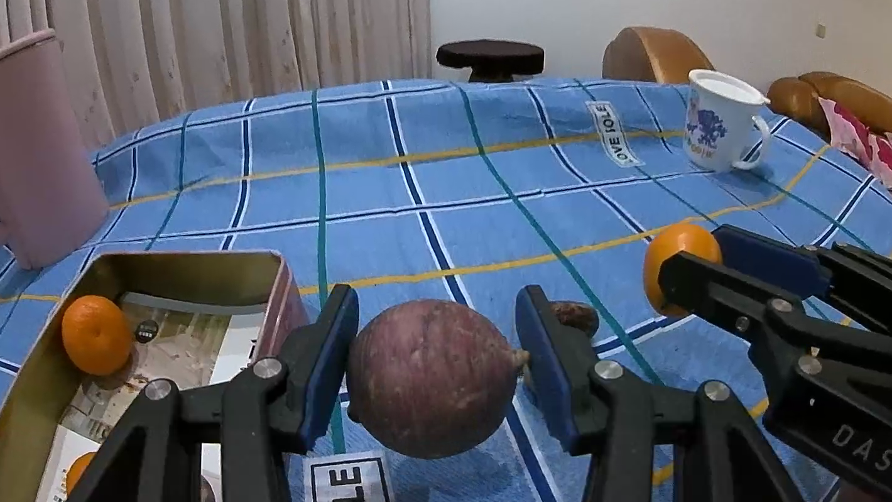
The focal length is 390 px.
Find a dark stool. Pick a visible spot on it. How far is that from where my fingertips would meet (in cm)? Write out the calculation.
Where the fingertips would meet: pixel (433, 294), depth ≈ 13.1 cm
Dark stool: pixel (489, 56), depth ≈ 195.9 cm
Ahead = object depth - fingertip depth = 195.9 - 13.1 = 182.8 cm
Right of the fingertips ≈ 29.9 cm
Down from the fingertips ≈ -77.1 cm
Total distance = √(ahead² + right² + down²) = √(182.8² + 29.9² + (-77.1)²) = 200.6 cm
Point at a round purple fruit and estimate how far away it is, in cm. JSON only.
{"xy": [430, 382], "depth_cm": 8.3}
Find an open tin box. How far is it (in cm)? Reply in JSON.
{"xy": [289, 296], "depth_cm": 17.6}
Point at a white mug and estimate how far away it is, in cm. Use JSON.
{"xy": [722, 125], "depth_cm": 32.5}
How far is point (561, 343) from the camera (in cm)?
8.6
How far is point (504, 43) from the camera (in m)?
2.258
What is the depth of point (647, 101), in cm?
42.1
